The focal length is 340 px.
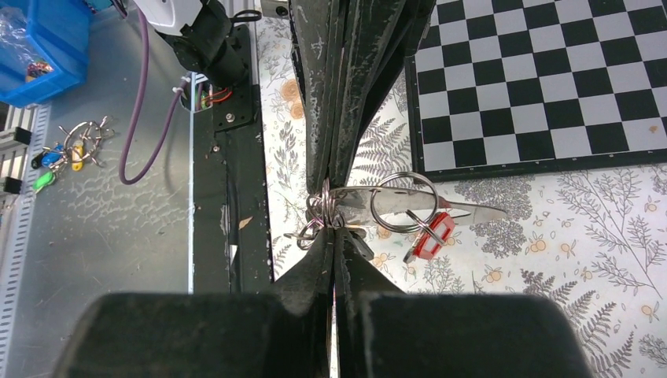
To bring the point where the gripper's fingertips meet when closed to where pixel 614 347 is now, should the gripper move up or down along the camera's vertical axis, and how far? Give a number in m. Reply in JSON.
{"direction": "down", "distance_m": 0.136}

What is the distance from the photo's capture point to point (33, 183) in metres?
0.634

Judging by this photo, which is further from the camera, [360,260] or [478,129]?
[478,129]

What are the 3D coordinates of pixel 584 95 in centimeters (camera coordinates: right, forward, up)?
(28.8, 39.1, 11.3)

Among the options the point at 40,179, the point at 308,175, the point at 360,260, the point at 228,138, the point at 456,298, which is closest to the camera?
the point at 456,298

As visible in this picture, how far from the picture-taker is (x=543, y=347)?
0.030 metres

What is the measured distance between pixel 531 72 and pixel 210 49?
0.417 m

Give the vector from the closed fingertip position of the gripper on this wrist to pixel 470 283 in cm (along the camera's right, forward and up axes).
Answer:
(15.4, 23.8, -8.5)

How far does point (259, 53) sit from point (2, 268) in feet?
1.927

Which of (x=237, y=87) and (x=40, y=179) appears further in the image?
(x=40, y=179)

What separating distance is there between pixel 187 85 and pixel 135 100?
111mm

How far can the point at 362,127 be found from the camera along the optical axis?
0.439 ft

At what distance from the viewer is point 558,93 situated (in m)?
0.400

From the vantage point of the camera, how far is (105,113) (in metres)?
0.635

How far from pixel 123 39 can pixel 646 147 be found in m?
0.873

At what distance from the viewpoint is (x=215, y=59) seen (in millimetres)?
497

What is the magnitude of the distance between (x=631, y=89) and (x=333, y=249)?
0.447m

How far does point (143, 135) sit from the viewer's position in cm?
59.2

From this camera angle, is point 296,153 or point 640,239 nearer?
point 640,239

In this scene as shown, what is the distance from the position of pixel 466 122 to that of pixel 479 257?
0.164 m

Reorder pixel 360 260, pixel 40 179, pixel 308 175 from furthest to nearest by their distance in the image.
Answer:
1. pixel 40 179
2. pixel 308 175
3. pixel 360 260

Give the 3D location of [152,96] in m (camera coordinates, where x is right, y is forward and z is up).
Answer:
(-0.334, 0.613, 0.175)

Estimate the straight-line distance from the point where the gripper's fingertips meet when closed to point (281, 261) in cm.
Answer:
32.5

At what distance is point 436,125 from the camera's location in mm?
430

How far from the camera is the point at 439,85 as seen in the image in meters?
0.444

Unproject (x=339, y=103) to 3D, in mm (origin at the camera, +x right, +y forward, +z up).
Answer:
(1, 118, 31)

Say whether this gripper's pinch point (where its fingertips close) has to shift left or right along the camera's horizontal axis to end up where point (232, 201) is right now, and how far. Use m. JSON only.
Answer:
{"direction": "left", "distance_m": 0.153}
